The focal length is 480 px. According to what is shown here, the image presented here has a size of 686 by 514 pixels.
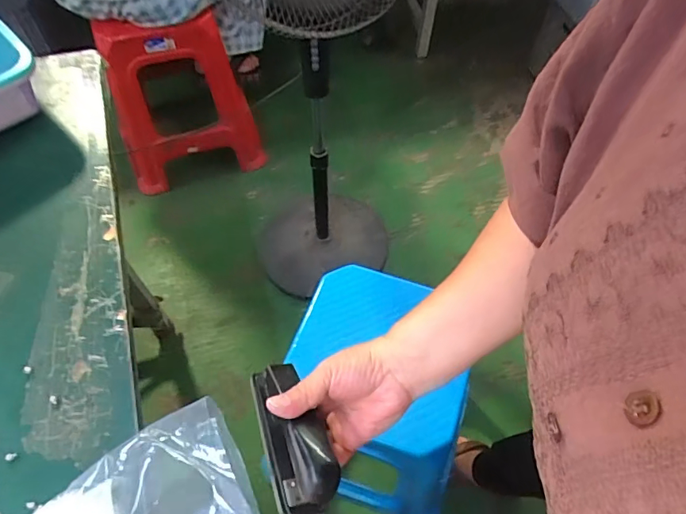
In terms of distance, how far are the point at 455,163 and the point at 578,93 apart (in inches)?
58.97

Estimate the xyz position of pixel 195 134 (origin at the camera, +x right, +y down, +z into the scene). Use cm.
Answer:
(-41.6, -34.6, 143.2)

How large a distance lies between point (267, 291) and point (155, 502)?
3.250ft

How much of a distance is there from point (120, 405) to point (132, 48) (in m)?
1.023

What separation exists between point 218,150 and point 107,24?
427 millimetres

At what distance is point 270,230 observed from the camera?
1.493 meters

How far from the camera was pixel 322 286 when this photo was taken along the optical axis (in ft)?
2.785

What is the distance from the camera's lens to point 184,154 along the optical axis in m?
1.461

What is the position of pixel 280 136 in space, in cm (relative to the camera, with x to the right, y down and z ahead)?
(-19.7, -38.5, 160.5)

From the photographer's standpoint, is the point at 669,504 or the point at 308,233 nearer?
the point at 669,504

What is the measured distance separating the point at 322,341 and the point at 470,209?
0.961m

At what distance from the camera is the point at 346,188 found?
63.70 inches

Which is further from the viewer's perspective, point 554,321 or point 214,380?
point 214,380

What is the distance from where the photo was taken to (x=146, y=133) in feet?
4.557

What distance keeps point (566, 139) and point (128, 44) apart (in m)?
1.217

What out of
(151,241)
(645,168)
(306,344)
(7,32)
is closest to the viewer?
(645,168)

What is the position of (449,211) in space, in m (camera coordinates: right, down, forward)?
(0.353, -0.146, 1.587)

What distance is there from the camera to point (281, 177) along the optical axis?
1.614 m

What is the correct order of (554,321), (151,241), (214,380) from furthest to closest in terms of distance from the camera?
(151,241), (214,380), (554,321)

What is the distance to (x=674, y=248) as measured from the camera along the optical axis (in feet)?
0.545

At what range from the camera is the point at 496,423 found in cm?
132.8

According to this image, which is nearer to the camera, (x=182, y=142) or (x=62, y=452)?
(x=62, y=452)

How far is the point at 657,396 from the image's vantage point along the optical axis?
167 mm
